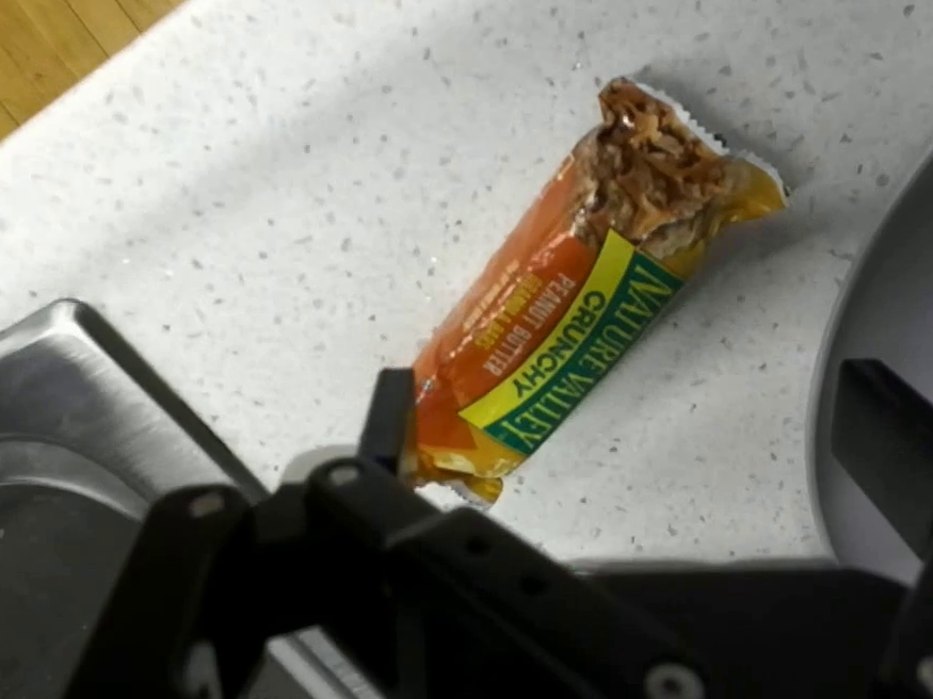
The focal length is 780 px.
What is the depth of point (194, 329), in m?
0.233
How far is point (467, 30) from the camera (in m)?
0.194
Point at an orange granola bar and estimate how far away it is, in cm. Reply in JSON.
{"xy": [558, 305], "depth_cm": 19.6}
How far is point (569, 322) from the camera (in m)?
0.198
